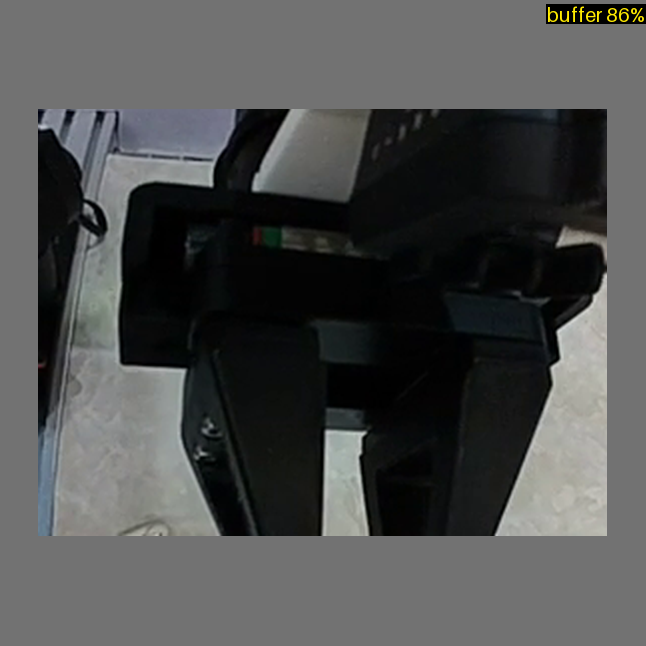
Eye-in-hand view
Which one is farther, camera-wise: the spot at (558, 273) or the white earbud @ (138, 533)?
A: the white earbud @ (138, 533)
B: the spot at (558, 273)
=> A
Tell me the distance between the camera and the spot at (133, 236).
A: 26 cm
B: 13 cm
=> B
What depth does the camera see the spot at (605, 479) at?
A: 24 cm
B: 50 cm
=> B
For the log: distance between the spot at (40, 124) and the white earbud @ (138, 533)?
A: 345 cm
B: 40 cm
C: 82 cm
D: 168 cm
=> B
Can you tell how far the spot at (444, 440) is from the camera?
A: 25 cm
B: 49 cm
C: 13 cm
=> C
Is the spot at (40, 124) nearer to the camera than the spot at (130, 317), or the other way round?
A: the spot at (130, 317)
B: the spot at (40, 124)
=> A
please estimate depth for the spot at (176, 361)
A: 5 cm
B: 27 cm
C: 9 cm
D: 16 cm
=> D
